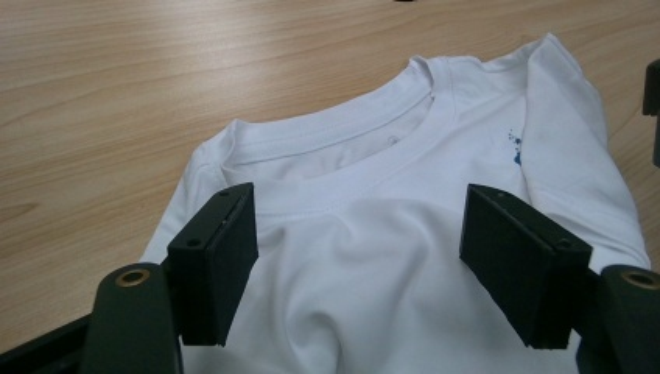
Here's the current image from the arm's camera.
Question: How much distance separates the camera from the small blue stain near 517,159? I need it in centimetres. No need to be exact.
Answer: 15 centimetres

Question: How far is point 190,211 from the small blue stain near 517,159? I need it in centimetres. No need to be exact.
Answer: 14 centimetres

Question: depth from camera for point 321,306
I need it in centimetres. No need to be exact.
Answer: 10 centimetres

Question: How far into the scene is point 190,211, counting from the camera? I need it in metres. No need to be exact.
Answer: 0.12 metres

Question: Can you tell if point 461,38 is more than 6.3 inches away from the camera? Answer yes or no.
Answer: yes

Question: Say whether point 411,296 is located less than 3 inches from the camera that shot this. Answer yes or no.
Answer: no

